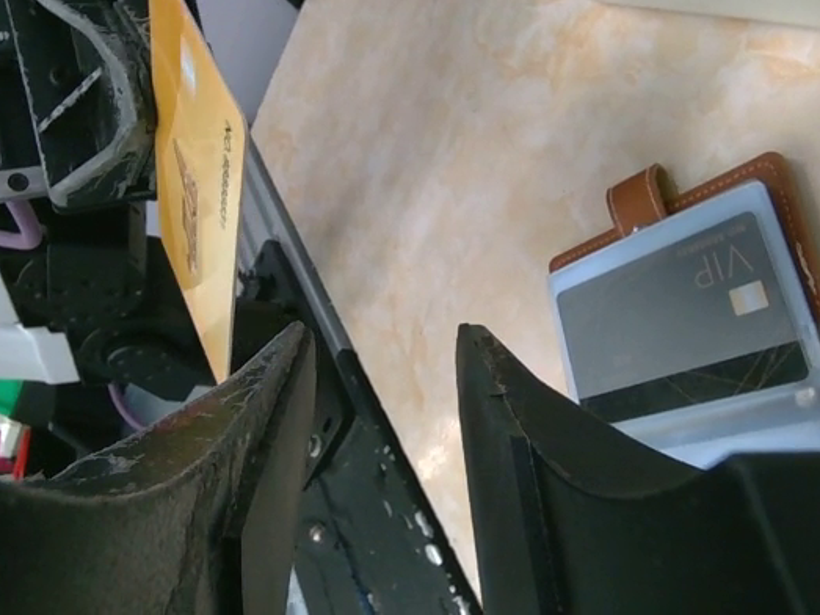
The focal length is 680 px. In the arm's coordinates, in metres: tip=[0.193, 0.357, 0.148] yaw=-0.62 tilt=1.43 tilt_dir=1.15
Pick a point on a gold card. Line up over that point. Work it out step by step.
Gold card: pixel (199, 120)
Where the gripper would land: (706, 409)
Offset right in the image: about 0.014 m (measured parallel to the ground, though from here the point appears left of the landing spot)
Offset up in the image: about 0.027 m
Image right, in the arm's axes = (cos(yaw), sin(yaw)) = (cos(-0.62), sin(-0.62)) = (0.814, -0.581)
Image up, in the arm's axes = (-sin(yaw), cos(yaw)) = (0.581, 0.814)
Move = offset right * image right + offset up * image up = 0.014 * (0.814, -0.581) + 0.027 * (0.581, 0.814) = (0.027, 0.014) m
Goal = tip + move = (0.193, 0.357) + (0.027, 0.014) = (0.220, 0.371) m
Length of the move = sqrt(0.027^2 + 0.014^2) = 0.030 m
Lined up before the move (within 0.02 m)? 0.030 >= 0.02, so no
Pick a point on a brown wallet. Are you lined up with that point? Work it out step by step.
Brown wallet: pixel (643, 200)
Where the gripper would land: (706, 409)
Offset right in the image: about -0.004 m
Offset up in the image: about 0.076 m
Image right, in the arm's axes = (cos(yaw), sin(yaw)) = (cos(-0.62), sin(-0.62)) = (0.814, -0.581)
Image up, in the arm's axes = (-sin(yaw), cos(yaw)) = (0.581, 0.814)
Move = offset right * image right + offset up * image up = -0.004 * (0.814, -0.581) + 0.076 * (0.581, 0.814) = (0.041, 0.064) m
Goal = tip + move = (0.193, 0.357) + (0.041, 0.064) = (0.234, 0.421) m
Length of the move = sqrt(0.041^2 + 0.064^2) = 0.076 m
Lined up (within 0.02 m)? 0.076 >= 0.02, so no
